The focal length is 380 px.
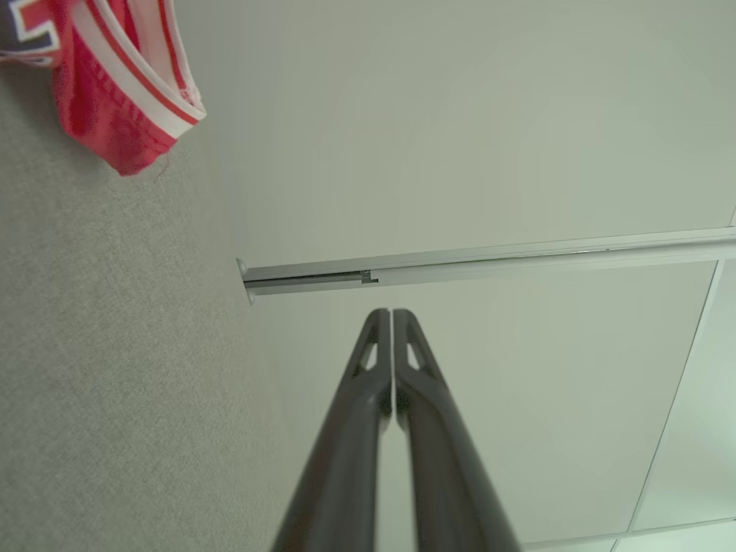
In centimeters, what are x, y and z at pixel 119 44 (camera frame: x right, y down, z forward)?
(-10.0, -9.3, 15.9)

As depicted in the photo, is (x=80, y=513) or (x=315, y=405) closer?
(x=80, y=513)

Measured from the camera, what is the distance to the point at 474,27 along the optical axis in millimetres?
586

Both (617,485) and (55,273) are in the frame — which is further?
(617,485)

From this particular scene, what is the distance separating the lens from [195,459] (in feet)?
0.871

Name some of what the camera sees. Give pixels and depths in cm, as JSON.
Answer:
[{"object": "garment", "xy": [116, 85], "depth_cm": 16.7}]

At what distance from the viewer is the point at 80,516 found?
17.0 centimetres

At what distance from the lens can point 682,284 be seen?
77.3 centimetres

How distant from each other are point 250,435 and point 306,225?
1.454 ft

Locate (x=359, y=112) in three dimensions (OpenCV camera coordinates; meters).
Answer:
(-0.012, -0.274, 0.643)

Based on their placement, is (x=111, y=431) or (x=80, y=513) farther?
(x=111, y=431)

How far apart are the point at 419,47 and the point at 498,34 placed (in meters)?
0.127

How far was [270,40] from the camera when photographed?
600mm

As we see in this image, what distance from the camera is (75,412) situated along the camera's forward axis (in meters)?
0.177

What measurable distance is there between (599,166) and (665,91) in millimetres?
161

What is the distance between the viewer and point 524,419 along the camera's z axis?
0.943m

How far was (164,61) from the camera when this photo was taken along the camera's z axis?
0.185m

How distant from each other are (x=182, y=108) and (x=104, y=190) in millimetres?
76
